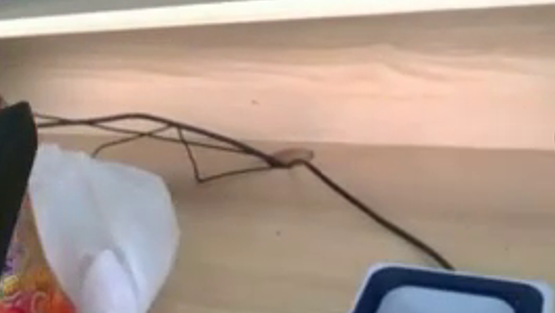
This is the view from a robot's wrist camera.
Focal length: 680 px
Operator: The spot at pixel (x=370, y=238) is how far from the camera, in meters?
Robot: 0.531 m
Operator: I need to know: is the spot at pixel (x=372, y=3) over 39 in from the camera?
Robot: no
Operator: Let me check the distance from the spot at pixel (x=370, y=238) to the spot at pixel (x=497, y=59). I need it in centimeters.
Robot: 20.0 cm
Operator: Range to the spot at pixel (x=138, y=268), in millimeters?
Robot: 438 mm
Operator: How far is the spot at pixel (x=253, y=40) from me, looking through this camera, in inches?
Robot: 27.3 in
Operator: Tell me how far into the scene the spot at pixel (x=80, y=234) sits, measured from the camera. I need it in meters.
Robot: 0.494 m
